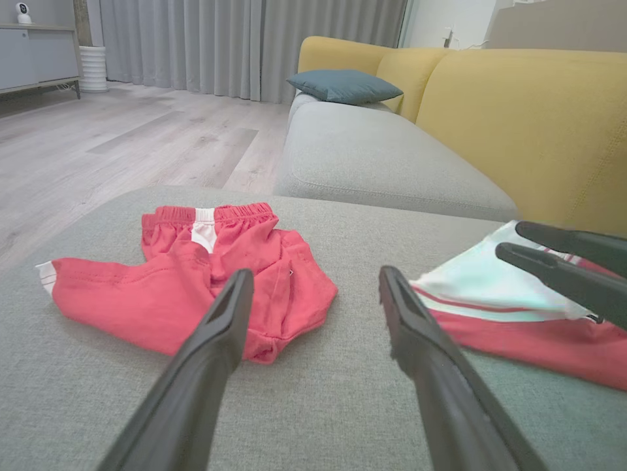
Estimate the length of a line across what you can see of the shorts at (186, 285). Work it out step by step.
Physical size ≈ 21.9 cm
Endpoints: (50, 291), (331, 280)
Size in the image = sqrt((331 - 50)^2 + (291 - 280)^2) = 281 px
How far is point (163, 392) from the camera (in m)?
0.06
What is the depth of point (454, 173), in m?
0.77
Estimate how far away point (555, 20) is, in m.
1.13
